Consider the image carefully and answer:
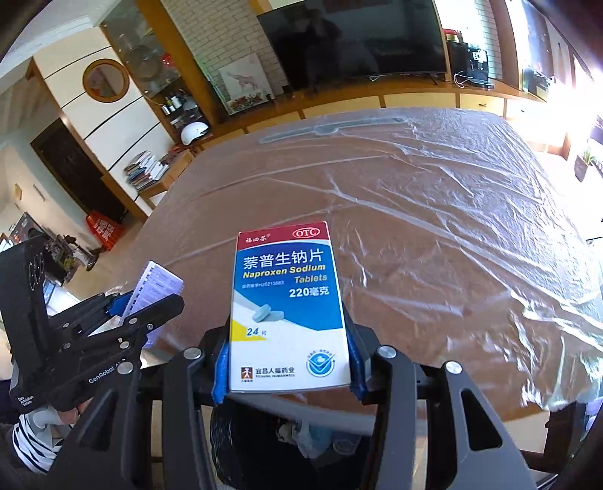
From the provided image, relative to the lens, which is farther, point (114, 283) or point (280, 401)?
point (114, 283)

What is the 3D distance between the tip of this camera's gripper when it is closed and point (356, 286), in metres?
0.07

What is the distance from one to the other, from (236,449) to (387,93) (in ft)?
5.89

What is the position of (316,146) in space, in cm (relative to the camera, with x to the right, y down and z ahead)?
(3.8, -16.6, 33.0)

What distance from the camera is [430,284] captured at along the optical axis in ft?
0.50

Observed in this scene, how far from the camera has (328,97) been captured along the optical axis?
1.34 metres

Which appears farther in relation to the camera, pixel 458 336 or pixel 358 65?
pixel 358 65

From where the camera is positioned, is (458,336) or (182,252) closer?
(458,336)

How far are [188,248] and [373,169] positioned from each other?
0.26 m

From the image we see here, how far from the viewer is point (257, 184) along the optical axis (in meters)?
0.32

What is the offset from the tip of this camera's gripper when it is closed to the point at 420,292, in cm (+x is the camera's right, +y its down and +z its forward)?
(9.5, -0.8, 2.4)

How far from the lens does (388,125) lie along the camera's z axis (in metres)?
0.31

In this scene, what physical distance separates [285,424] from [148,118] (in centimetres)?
250.2

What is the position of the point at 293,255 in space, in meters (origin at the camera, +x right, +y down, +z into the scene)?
(0.001, 0.000, 0.109)

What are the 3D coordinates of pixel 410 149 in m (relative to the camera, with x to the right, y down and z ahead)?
(0.155, -0.137, 0.253)

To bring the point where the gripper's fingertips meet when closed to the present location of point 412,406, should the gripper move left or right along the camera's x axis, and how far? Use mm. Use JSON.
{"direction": "right", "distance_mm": 33}

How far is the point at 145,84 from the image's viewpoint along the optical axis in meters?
1.46

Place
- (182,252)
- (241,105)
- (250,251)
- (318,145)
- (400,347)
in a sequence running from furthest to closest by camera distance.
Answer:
1. (241,105)
2. (318,145)
3. (182,252)
4. (400,347)
5. (250,251)

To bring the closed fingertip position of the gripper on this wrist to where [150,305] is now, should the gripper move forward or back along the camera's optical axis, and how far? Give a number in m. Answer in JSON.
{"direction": "forward", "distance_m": 0.030}

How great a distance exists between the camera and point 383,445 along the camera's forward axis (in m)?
0.04

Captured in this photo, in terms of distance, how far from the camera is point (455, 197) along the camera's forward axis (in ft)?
0.61

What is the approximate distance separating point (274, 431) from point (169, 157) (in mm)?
2186

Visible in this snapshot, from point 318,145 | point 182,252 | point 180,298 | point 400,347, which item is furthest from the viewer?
point 318,145

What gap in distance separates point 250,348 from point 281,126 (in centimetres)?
46.0

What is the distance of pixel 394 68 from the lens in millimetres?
1164

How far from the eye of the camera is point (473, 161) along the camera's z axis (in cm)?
20.4

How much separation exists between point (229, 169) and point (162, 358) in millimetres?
327
